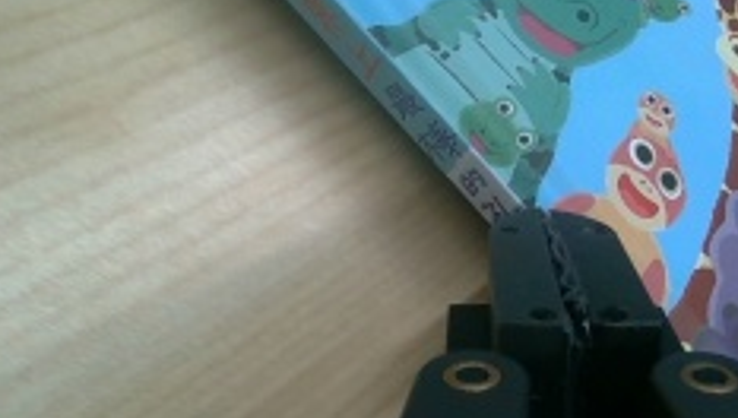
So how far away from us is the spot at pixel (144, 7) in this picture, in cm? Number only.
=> 11.9
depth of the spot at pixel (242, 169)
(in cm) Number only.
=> 11.4
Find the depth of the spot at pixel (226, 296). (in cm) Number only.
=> 10.6
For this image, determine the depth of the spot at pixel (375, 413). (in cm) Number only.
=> 10.6
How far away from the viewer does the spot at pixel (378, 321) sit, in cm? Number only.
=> 11.2
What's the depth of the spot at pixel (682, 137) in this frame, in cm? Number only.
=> 12.9
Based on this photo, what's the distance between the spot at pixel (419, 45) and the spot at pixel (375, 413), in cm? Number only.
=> 5.7
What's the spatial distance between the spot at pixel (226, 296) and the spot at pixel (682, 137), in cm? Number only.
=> 9.0
